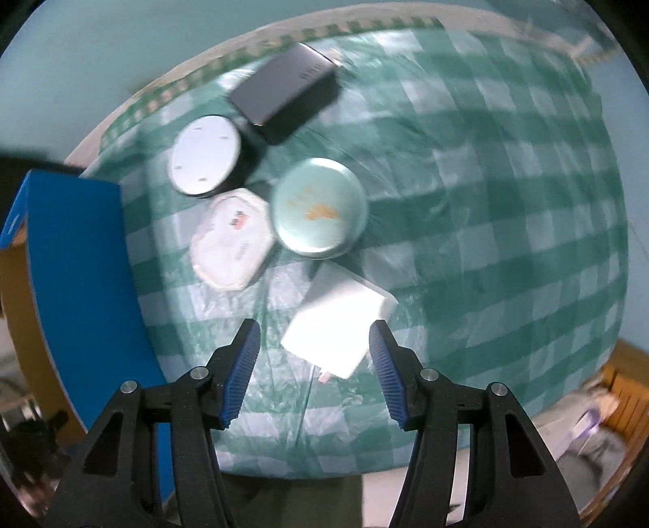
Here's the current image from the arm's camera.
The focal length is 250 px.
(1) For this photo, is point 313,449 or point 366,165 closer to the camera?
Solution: Point 366,165, I think.
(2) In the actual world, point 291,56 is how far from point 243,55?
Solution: Somewhere around 55.0 centimetres.
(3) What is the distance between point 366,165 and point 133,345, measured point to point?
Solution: ~24.5 centimetres
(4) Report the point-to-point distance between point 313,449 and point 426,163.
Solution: Around 25.4 centimetres.
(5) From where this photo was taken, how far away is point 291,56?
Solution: Roughly 12.0 centimetres from the viewpoint.
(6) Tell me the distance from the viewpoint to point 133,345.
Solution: Estimated at 17.5 centimetres.
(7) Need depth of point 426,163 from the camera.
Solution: 15.1 centimetres.
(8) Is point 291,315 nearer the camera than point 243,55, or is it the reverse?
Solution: That's point 291,315.
